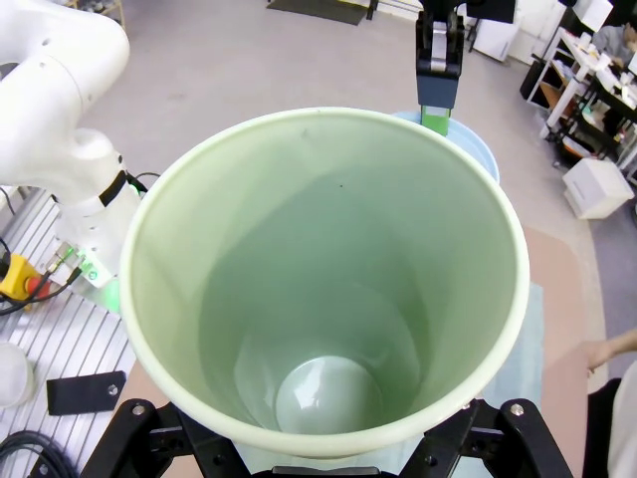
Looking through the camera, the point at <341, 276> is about 15.3 cm away.
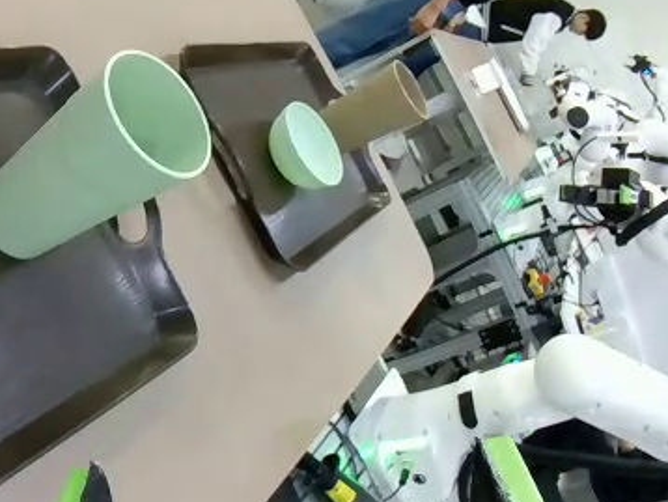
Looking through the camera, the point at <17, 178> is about 43.6 cm away.
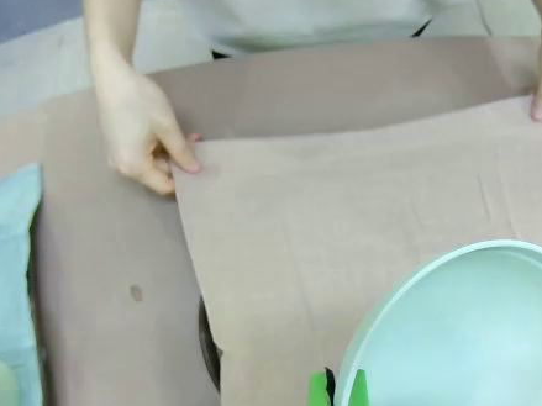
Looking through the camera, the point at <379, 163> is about 40.0 cm away.
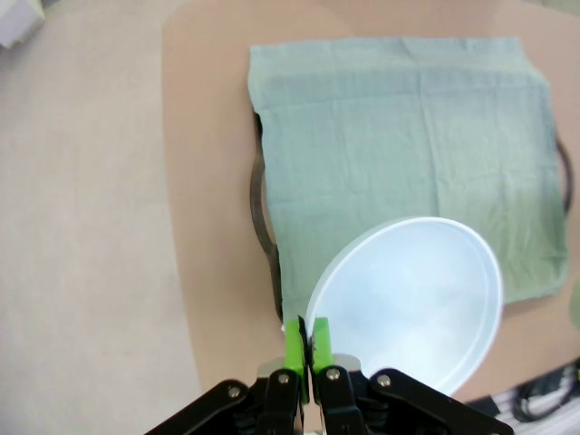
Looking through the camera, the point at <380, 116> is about 36.3 cm away.
